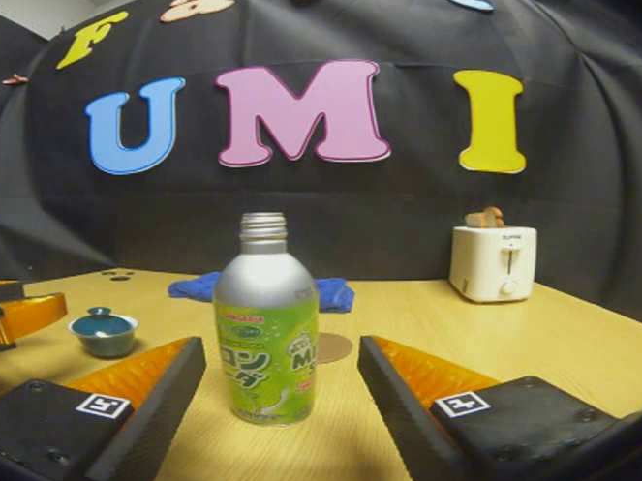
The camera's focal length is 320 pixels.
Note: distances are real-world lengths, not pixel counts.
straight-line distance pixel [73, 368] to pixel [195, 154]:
22.2 inches
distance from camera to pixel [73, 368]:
8.9 inches
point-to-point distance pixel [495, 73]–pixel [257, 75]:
21.6 inches
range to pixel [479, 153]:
22.3 inches
